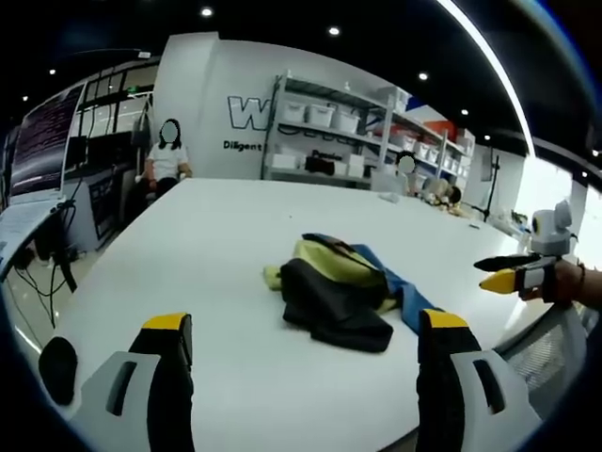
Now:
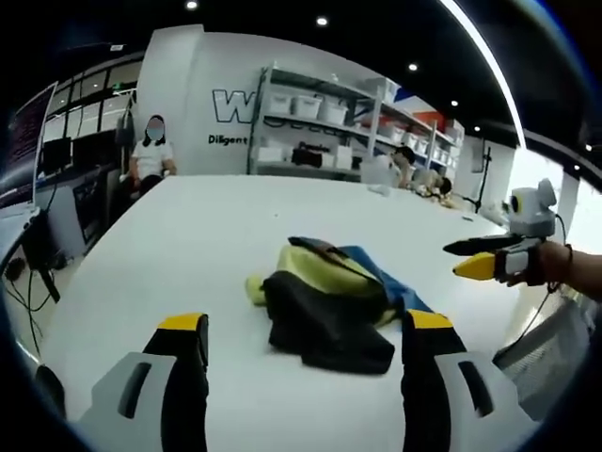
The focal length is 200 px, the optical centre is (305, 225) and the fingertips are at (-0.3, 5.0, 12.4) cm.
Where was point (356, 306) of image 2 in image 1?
[360, 293]
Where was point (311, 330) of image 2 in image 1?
[320, 309]
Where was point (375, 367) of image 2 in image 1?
[376, 346]
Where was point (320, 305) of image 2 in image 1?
[328, 290]
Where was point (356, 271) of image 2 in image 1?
[360, 262]
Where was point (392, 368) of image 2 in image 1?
[390, 348]
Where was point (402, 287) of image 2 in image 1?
[403, 281]
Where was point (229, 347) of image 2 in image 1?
[246, 323]
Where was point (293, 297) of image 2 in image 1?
[307, 281]
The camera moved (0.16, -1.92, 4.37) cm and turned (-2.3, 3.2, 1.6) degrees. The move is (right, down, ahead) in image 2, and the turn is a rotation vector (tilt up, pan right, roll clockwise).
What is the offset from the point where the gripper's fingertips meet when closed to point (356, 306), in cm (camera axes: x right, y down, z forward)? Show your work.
In image 1: (360, 293)
Lens distortion: too large to triangulate
Depth ≈ 25.5 cm
Right of the camera ≈ 7.1 cm
Down from the camera ≈ 11.1 cm
From the fingertips = (right, down, depth) - fingertips = (7.1, 11.1, 25.5) - (-0.3, 5.0, 12.4) = (7.4, 6.1, 13.1) cm
Would the fingertips close on that exact spot? no
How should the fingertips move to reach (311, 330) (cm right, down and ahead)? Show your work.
In image 1: (320, 309)
Lens distortion: too large to triangulate
Depth ≈ 20.4 cm
Right of the camera ≈ 0.7 cm
Down from the camera ≈ 11.7 cm
From the fingertips = (right, down, depth) - fingertips = (0.7, 11.7, 20.4) - (-0.3, 5.0, 12.4) = (1.0, 6.7, 8.0) cm
Would the fingertips close on that exact spot? no
